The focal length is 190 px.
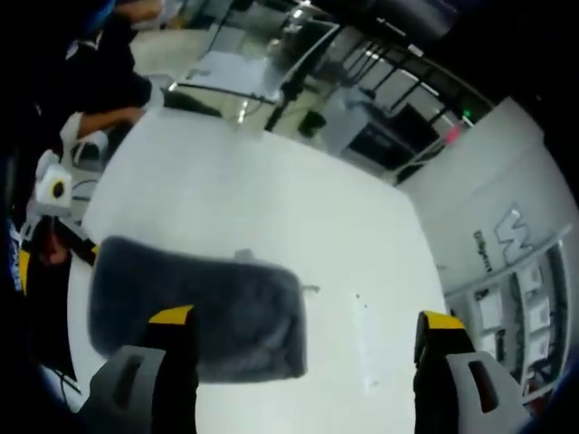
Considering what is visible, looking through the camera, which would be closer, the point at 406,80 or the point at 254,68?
the point at 254,68

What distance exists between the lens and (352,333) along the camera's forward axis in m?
0.346

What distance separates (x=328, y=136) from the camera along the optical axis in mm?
2182

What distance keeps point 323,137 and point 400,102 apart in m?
2.425

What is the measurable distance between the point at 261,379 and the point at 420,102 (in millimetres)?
4272

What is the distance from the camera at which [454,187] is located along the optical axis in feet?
5.798

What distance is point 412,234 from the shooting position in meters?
0.709

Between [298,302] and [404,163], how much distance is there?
253.9cm

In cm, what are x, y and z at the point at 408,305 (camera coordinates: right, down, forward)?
(32.8, 24.3, 48.6)

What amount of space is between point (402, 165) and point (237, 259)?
2.555 metres

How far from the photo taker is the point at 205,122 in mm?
412

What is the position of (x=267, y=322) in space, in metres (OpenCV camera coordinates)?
(-0.049, 0.142, 0.253)

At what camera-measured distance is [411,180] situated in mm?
2280

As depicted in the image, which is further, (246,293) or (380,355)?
(380,355)

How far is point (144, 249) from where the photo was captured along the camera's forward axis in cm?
21.5

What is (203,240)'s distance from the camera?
28.7cm

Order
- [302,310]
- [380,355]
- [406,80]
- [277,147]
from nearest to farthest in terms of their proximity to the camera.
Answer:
[302,310], [380,355], [277,147], [406,80]
